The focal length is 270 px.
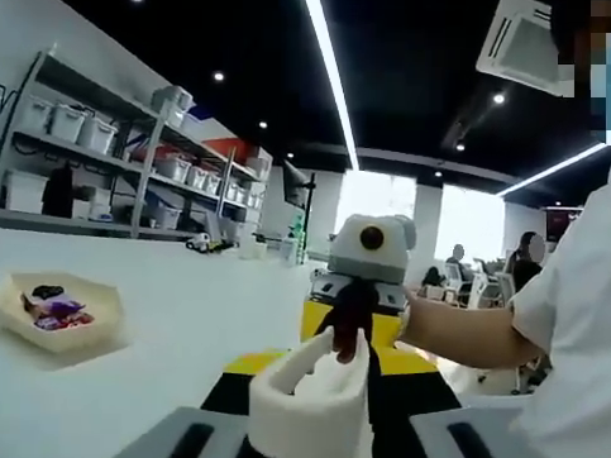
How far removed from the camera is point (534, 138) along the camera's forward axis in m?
2.709

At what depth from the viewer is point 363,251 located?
23.7 cm

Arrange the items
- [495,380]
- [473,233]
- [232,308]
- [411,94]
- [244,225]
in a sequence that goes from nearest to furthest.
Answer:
[232,308], [495,380], [411,94], [244,225], [473,233]

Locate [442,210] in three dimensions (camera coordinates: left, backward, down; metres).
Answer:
(-2.940, -5.233, -0.404)

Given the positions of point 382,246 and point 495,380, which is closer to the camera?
point 382,246

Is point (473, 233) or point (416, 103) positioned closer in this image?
point (416, 103)

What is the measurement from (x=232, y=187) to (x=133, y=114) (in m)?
2.018

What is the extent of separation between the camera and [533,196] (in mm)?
4498

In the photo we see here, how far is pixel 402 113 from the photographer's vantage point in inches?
134.67

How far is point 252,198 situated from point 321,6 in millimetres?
3440

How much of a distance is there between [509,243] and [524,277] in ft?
14.999

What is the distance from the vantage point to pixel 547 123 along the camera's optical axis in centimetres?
223.9

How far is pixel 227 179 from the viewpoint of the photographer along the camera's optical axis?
3.585m

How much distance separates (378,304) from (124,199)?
3025 mm

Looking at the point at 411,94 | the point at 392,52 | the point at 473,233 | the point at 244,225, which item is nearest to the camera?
the point at 392,52

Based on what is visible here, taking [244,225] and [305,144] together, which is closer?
[244,225]

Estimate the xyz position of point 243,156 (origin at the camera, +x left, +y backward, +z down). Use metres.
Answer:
(1.145, -4.672, -1.320)

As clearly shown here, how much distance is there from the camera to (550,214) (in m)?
1.799

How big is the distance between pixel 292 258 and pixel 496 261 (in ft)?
13.695

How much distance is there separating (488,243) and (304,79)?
4.963 metres

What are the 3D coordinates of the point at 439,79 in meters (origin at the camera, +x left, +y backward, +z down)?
(-1.475, -2.395, -1.713)

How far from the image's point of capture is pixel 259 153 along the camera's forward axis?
507.9 cm

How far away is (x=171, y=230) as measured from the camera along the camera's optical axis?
269.3 cm
